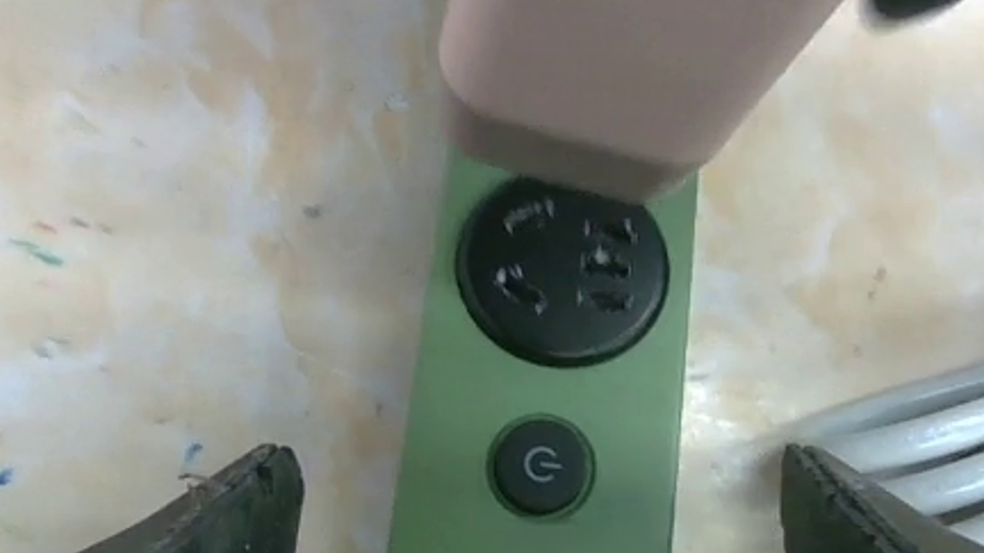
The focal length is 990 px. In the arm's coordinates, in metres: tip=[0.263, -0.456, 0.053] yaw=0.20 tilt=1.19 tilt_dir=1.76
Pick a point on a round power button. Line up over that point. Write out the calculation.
Round power button: at (538, 458)
Going straight down, the gripper lands at: (536, 483)
Gap right in the image ≈ 0.001 m
Gap up in the image ≈ 0.004 m
Image right, in the arm's axes = (cos(yaw), sin(yaw)) = (cos(0.20), sin(0.20)) = (0.980, 0.199)
Image up, in the arm's axes = (-sin(yaw), cos(yaw)) = (-0.199, 0.980)
Move = gap right × image right + gap up × image up = 0.001 × (0.980, 0.199) + 0.004 × (-0.199, 0.980) = (0.000, 0.004) m
Target = tip + move = (0.263, -0.456) + (0.000, 0.004) = (0.263, -0.452) m
Distance to move = √(0.000² + 0.004²) = 0.004 m
Lined up before the move (within 0.02 m)? 0.004 < 0.02, so yes
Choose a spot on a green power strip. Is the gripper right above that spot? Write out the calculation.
Green power strip: at (531, 526)
Going straight down, the gripper lands at: (536, 483)
Gap right in the image ≈ 0.000 m
Gap up in the image ≈ -0.007 m
Image right, in the arm's axes = (cos(yaw), sin(yaw)) = (cos(0.20), sin(0.20)) = (0.980, 0.199)
Image up, in the arm's axes = (-sin(yaw), cos(yaw)) = (-0.199, 0.980)
Move = gap right × image right + gap up × image up = 0.000 × (0.980, 0.199) + (-0.007) × (-0.199, 0.980) = (0.001, -0.007) m
Target = tip + move = (0.263, -0.456) + (0.001, -0.007) = (0.264, -0.463) m
Distance to move = √(0.001² + (-0.007)²) = 0.007 m
Lined up (within 0.02 m)? 0.007 < 0.02, so yes
